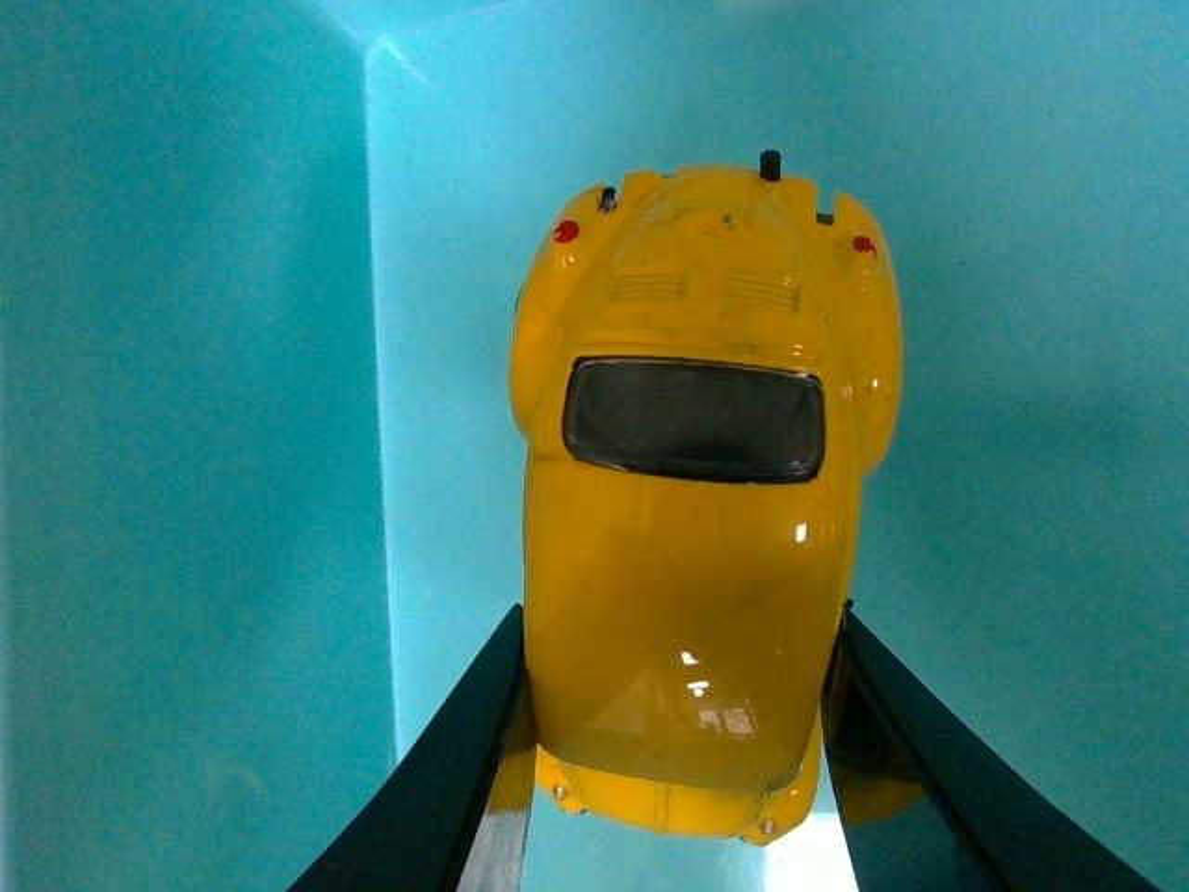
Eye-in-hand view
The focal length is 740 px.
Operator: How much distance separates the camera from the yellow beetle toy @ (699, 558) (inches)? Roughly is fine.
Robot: 3 in from the camera.
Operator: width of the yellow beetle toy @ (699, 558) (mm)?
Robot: About 35 mm across.
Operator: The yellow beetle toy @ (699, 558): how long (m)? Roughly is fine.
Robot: Somewhere around 0.08 m.
